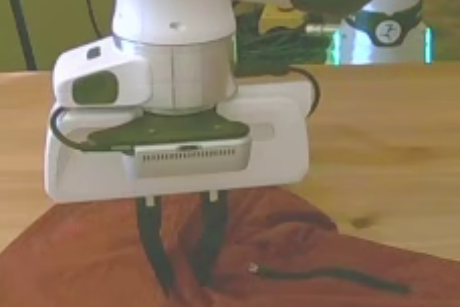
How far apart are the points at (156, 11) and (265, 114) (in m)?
0.119
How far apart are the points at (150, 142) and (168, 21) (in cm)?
10.2
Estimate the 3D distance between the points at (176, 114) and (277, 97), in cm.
7.7
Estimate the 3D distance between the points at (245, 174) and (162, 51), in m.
0.127
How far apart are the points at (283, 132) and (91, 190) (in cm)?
14.9
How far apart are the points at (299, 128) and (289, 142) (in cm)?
1.3
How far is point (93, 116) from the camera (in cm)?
54.4
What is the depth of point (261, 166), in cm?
59.8
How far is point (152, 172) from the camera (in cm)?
58.1
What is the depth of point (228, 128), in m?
0.583
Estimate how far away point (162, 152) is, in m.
0.576
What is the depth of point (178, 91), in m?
0.533
